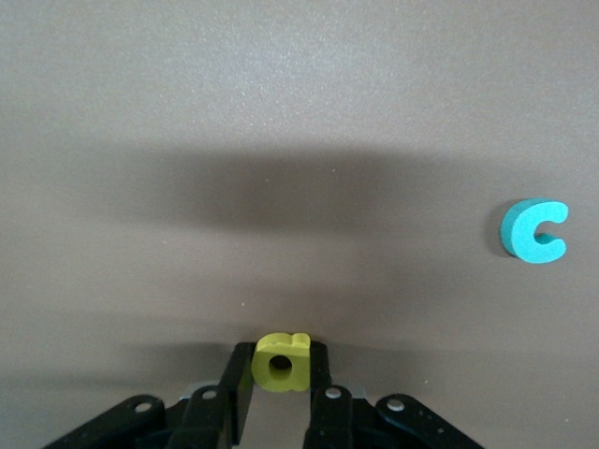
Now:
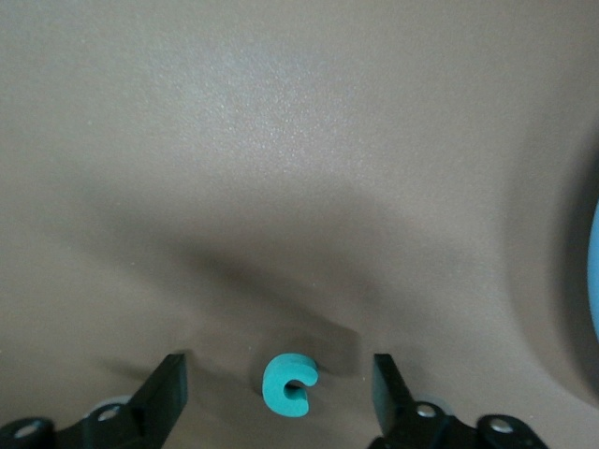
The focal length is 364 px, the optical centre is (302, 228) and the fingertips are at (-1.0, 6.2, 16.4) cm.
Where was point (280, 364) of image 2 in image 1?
[522, 212]
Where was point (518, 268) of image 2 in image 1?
out of view
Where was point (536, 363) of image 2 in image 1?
out of view
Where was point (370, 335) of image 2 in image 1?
out of view
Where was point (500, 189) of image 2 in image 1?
out of view
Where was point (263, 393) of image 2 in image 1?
[513, 246]
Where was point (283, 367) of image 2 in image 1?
[526, 212]
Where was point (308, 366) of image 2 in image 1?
[553, 202]
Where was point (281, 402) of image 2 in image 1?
[534, 250]
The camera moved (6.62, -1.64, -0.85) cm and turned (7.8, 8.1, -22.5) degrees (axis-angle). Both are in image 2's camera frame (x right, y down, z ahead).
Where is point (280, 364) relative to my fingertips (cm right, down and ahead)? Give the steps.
Same point in image 1: (522, 212)
Lens distortion: small
With the camera's turn undone = (522, 212) rotated by (-7.8, -8.1, 22.5) degrees = (442, 331)
Disparity in x = 442 - 280 = 162 px
Pixels from centre = 442 - 302 = 140 px
Depth = (focal length × move right - pixels from centre × move ahead) / disparity = (364 × 6.62 - 140 × (-0.85)) / 162 = (2409.68 - (-119)) / 162 = 2528.68 / 162 = 15.6 cm
Right of the camera = (x - centre x) × depth / focal length = (280 - 302) × 15.6 / 364 = -0.9 cm
Down from the camera = (y - centre y) × depth / focal length = (364 - 228) × 15.6 / 364 = 5.8 cm
Offset = (right, down, depth) - fingertips = (-0.9, 5.8, 15.6) - (-1.0, 6.2, 16.4) = (0.1, -0.4, -0.8) cm
Would the fingertips close on that exact spot? yes
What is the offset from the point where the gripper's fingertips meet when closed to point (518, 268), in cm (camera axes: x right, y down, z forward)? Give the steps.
Same point in image 1: out of view, so can't triangulate
Estimated depth ≈ 16.1 cm
Right of the camera = (x - centre x) × depth / focal length = (518 - 302) × 16.1 / 364 = 9.6 cm
Down from the camera = (y - centre y) × depth / focal length = (268 - 228) × 16.1 / 364 = 1.8 cm
Offset = (right, down, depth) - fingertips = (9.6, 1.8, 16.1) - (-1.0, 6.2, 16.4) = (10.6, -4.4, -0.3) cm
Would the fingertips close on that exact spot? no
